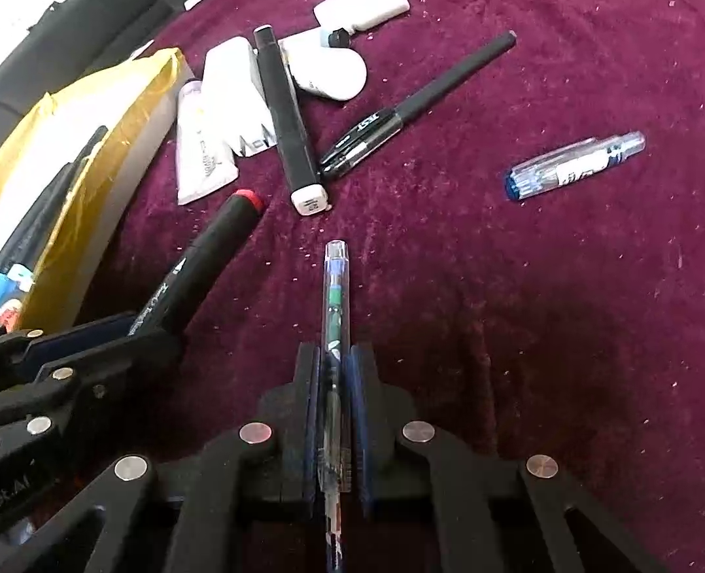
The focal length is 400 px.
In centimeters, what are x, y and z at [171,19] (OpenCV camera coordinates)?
(-60.4, -89.1, 103.3)

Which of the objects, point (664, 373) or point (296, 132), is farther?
point (296, 132)

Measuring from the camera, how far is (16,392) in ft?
0.25

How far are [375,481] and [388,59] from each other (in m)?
0.22

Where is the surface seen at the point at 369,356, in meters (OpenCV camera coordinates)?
(0.005, 0.020, 0.112)

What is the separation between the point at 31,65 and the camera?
760mm

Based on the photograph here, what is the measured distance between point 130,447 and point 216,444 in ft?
0.32

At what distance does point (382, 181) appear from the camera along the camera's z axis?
16.6 cm

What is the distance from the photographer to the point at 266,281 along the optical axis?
15.9 cm

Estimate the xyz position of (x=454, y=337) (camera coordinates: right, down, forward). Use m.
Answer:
(0.033, 0.017, 0.127)

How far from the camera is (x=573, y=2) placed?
0.648ft

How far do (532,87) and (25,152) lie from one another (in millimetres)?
411

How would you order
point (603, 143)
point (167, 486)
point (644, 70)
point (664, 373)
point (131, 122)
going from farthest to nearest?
1. point (131, 122)
2. point (644, 70)
3. point (603, 143)
4. point (664, 373)
5. point (167, 486)

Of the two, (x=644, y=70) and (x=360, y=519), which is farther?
(x=644, y=70)

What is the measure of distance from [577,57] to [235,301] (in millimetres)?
218

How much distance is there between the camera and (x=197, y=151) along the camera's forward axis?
207 millimetres

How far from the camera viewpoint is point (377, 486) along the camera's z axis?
0.07 m

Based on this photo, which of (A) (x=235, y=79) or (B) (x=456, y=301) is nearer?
(B) (x=456, y=301)

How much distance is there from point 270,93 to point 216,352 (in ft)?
0.41

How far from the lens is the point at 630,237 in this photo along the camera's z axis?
0.400ft

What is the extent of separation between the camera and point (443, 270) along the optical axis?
13.9 cm

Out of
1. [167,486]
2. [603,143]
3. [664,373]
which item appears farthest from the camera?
[603,143]

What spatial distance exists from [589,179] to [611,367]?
76mm
